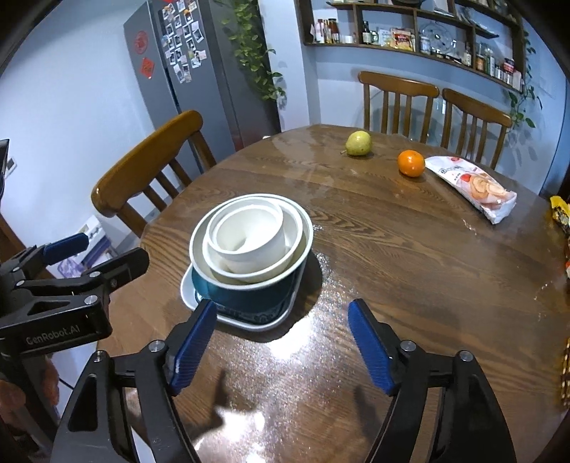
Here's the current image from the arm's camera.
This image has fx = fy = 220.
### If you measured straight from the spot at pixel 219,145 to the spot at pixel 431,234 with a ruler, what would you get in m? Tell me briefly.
Approximately 1.270 m.

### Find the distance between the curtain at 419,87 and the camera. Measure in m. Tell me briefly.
I'd need a view that shows the curtain, and this one doesn't.

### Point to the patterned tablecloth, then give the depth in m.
This photo doesn't show any patterned tablecloth.

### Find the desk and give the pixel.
392,267

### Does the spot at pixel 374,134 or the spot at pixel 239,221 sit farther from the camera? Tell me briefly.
The spot at pixel 374,134 is the farther one.

